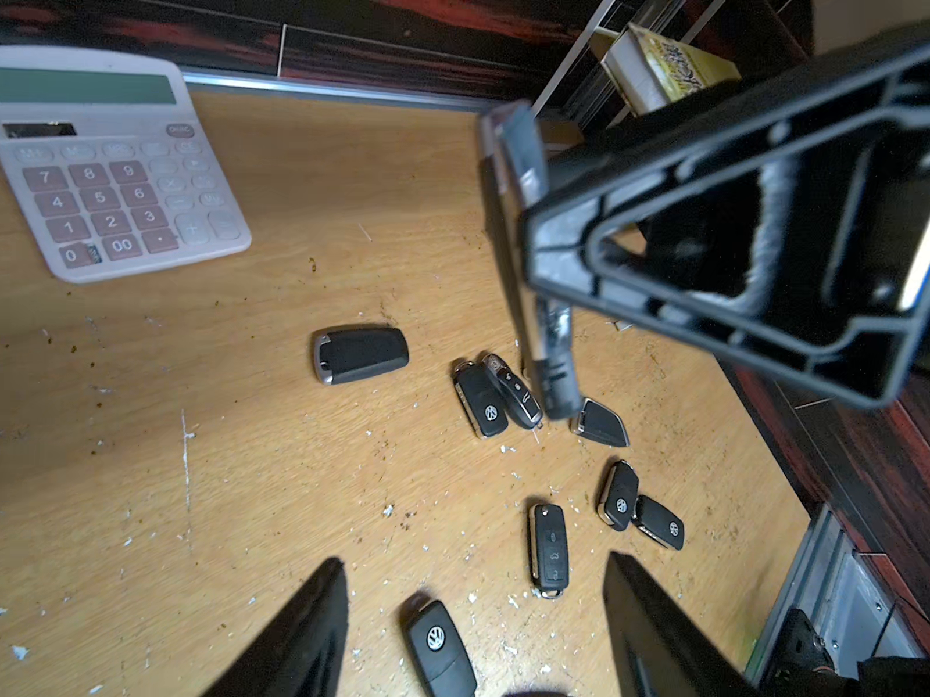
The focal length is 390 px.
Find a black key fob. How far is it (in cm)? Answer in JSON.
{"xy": [439, 654], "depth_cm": 26.6}
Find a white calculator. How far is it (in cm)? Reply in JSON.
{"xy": [114, 172], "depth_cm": 27.3}
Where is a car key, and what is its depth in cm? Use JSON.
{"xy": [547, 518], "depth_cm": 34.6}
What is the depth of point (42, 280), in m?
0.25
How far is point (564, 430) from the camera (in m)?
0.41
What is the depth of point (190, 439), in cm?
25.6
